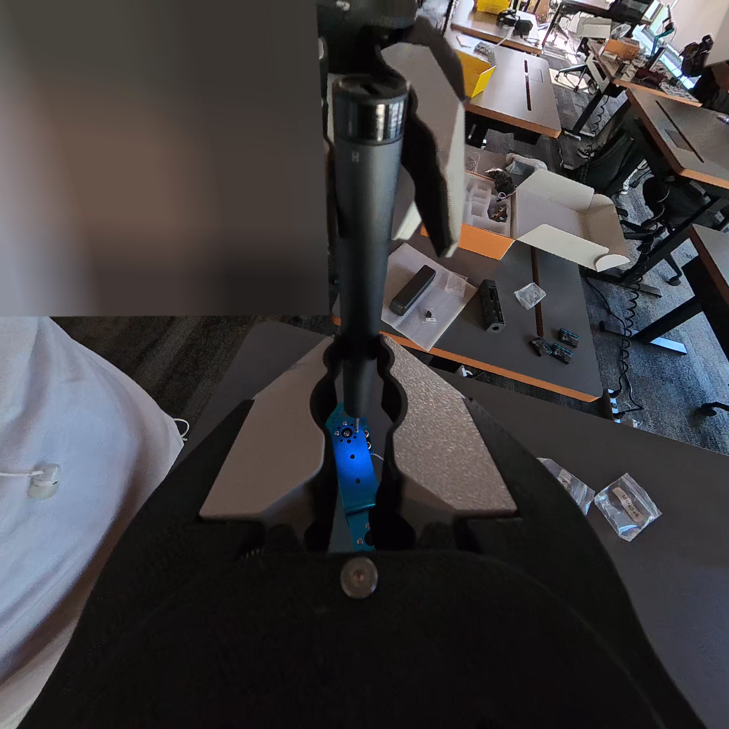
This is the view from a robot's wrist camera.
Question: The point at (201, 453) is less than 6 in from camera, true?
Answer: yes

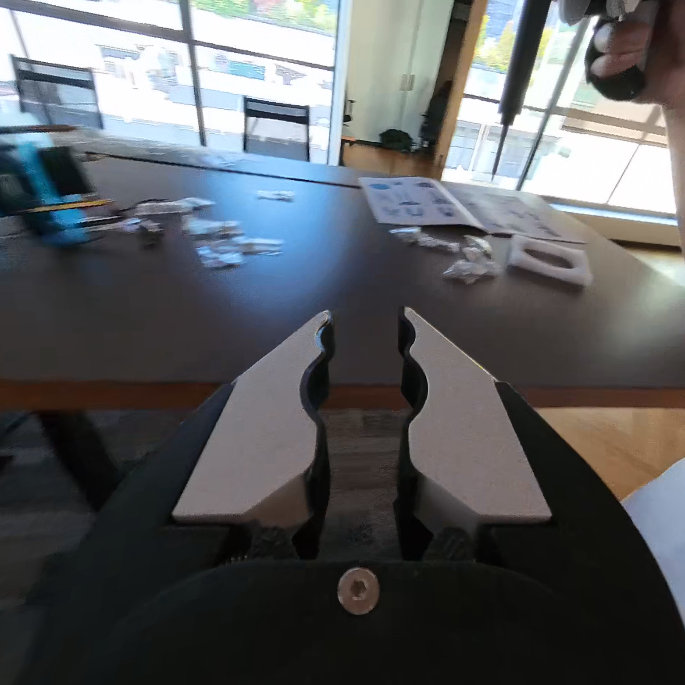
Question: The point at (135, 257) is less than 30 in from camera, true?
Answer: yes

